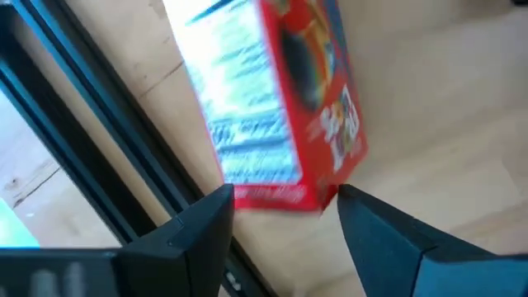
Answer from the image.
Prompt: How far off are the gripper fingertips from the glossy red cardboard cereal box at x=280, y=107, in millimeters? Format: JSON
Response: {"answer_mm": 39}

